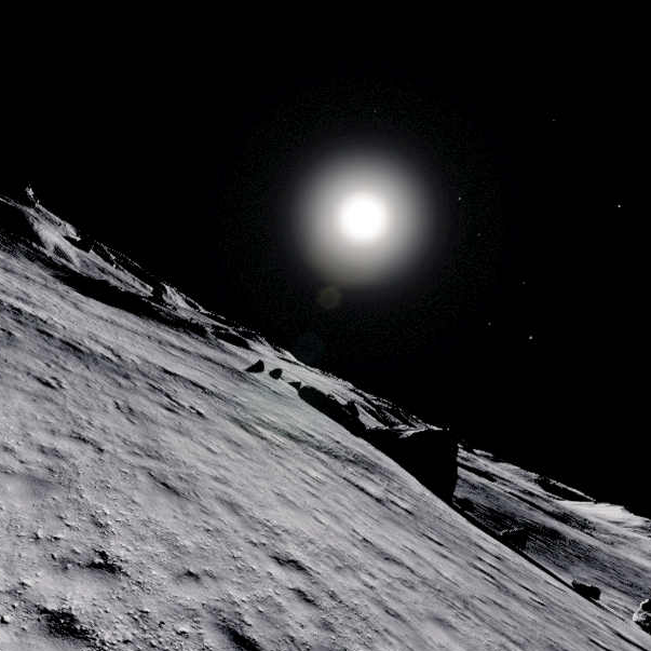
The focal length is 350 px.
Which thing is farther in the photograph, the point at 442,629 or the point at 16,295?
the point at 16,295

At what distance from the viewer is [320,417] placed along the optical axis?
110 ft

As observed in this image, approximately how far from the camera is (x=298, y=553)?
8174 millimetres

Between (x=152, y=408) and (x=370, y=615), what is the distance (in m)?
9.70

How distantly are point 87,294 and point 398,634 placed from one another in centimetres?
4394

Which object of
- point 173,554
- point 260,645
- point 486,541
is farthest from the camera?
point 486,541

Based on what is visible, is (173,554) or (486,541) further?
(486,541)

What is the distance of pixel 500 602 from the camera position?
37.2 feet

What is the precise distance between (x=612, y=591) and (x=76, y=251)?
10110cm

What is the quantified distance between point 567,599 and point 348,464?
11.0 m

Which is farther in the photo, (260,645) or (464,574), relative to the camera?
(464,574)

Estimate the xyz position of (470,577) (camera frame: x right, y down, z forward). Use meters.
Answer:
(5.04, 8.81, 12.28)

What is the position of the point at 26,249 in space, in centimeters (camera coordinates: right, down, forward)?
(-4026, -1005, 4573)

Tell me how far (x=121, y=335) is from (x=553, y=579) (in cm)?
2998

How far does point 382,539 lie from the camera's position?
11693mm

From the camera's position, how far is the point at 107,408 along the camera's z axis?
10.7 metres

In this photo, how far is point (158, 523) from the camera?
665 centimetres

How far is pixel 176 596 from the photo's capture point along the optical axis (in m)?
5.22

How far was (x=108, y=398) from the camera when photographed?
11.5 m

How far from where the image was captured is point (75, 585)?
4.56 meters

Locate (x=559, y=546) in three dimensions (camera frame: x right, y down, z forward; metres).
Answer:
(38.11, 36.17, 57.40)

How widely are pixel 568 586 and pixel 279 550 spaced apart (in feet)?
65.2

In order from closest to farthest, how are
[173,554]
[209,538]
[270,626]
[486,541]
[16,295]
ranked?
[270,626] → [173,554] → [209,538] → [486,541] → [16,295]
